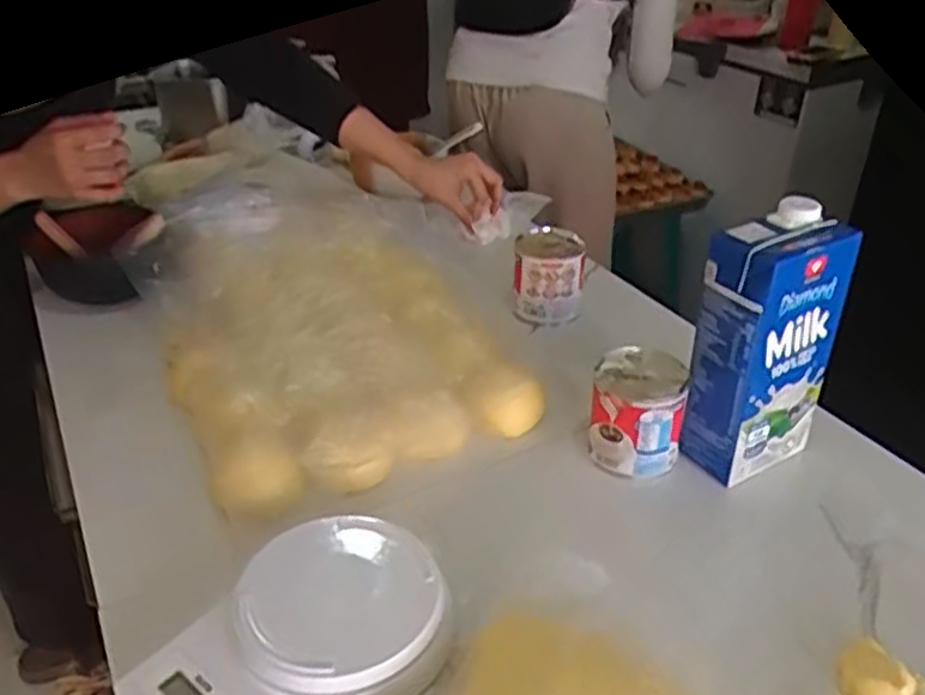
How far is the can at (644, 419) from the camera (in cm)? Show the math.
Endpoints: (638, 346), (638, 478)
Actual span ≈ 10.4 cm
Apparent span = 478 − 346 = 132 px
Focal length ≈ 810 px
Distance = focal length × actual span ÷ apparent span = 810 × 10.4 ÷ 132 = 63.8 cm
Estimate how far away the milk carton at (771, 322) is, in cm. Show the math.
Endpoints: (801, 194), (722, 483)
Actual span ≈ 22.6 cm
Apparent span = √((801 − 722)² + (483 − 194)²) = 300 px
Distance = focal length × actual span ÷ apparent span = 810 × 22.6 ÷ 300 = 61.0 cm
